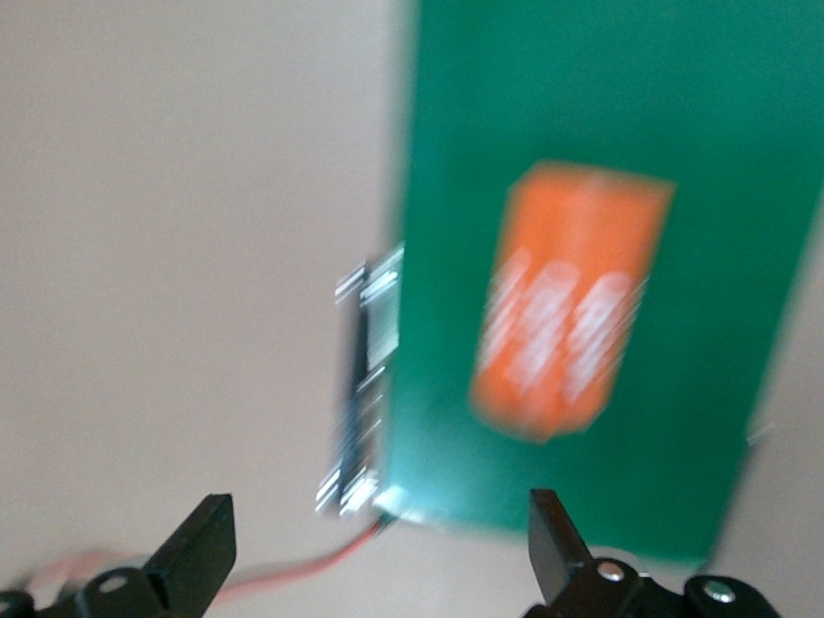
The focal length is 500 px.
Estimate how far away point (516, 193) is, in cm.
18.2
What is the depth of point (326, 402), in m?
0.309
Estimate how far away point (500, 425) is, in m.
0.215
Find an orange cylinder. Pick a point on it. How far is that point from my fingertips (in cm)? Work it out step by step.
Where the fingertips would meet: pixel (384, 503), depth ~ 16.4 cm
Orange cylinder: pixel (565, 304), depth ~ 19.0 cm
Forward = object depth - fingertip depth = 19.0 - 16.4 = 2.6 cm
Right of the fingertips ~ 6.7 cm
Down from the fingertips ~ -6.6 cm
Distance = sqrt(forward**2 + right**2 + down**2) = sqrt(2.6**2 + 6.7**2 + (-6.6)**2) = 9.8 cm
